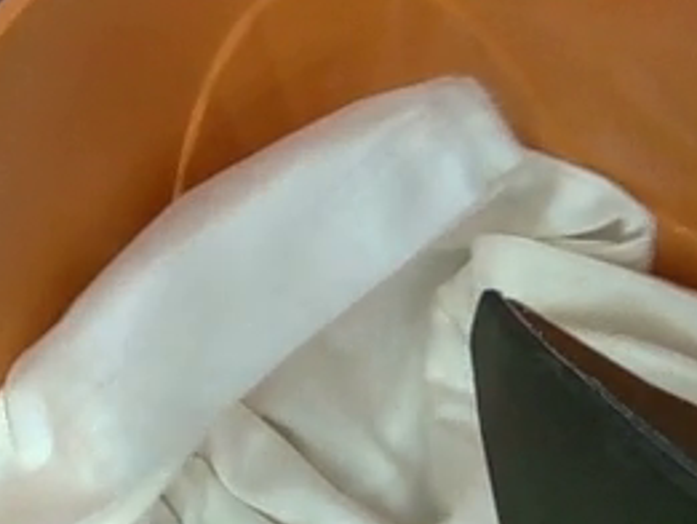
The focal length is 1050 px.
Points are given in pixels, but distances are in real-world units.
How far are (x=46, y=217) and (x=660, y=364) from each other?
0.485 ft

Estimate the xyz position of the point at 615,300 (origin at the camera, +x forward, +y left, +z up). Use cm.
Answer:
(26.3, -6.3, -0.9)

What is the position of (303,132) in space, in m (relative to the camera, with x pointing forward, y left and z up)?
(0.209, 0.009, 0.026)

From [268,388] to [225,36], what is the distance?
10.5cm

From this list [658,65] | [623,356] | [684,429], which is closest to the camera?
[684,429]

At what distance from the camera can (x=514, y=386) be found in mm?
135

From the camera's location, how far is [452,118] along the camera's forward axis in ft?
0.653

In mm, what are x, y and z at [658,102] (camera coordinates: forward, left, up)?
(226, -64, 33)

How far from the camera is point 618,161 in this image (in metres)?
0.256

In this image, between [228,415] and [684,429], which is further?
[228,415]

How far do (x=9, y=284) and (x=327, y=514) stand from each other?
10.4 cm

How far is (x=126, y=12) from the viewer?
19.3cm

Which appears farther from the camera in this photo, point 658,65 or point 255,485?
point 255,485

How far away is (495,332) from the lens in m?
0.143

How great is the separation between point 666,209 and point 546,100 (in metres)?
0.042

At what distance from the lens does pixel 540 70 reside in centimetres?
23.7

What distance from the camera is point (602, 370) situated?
0.119 m

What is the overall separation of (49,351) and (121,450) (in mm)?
27

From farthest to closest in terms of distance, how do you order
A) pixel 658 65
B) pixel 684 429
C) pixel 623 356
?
1. pixel 623 356
2. pixel 658 65
3. pixel 684 429

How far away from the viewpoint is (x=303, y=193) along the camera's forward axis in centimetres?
20.5

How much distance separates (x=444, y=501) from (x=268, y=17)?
0.130 meters

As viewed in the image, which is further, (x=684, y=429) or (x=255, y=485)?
(x=255, y=485)

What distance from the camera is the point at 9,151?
0.190m
